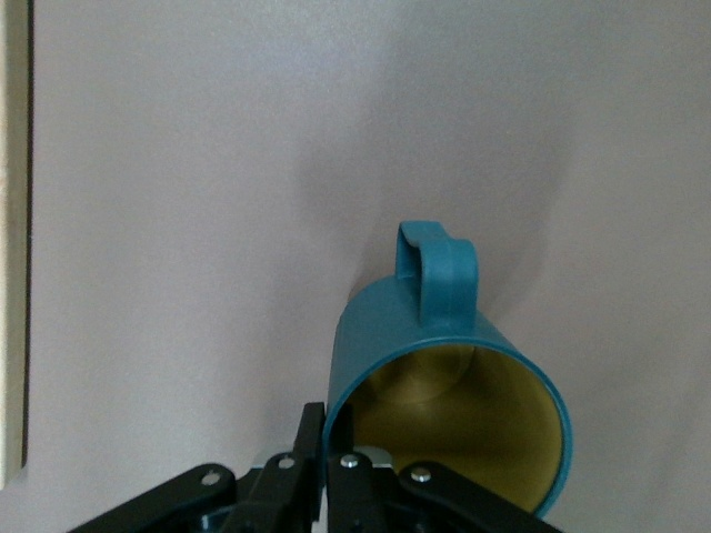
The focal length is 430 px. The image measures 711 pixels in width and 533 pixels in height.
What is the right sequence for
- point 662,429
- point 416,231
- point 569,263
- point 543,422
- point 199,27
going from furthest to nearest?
1. point 662,429
2. point 569,263
3. point 199,27
4. point 416,231
5. point 543,422

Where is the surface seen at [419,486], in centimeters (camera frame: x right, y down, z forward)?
(1.5, 5.3, 10.4)

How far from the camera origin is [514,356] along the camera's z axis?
0.123m

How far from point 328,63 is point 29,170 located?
15.7 cm

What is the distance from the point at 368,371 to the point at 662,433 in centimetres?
22.6

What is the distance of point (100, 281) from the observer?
0.740 feet

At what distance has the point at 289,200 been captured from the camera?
0.218 m

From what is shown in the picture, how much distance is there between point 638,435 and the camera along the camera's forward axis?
25.2 centimetres

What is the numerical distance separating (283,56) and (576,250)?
178mm

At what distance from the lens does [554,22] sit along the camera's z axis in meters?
0.199

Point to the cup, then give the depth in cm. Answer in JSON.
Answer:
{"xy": [444, 389], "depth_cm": 22.0}

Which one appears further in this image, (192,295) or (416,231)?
(192,295)

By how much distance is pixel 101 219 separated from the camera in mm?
218

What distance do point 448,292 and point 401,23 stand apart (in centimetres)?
14.0

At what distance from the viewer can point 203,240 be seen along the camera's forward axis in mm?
221

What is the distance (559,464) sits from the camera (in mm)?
140

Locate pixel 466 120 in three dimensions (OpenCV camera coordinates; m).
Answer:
(0.053, -0.073, 0.210)

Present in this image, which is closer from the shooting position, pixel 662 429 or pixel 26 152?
pixel 26 152
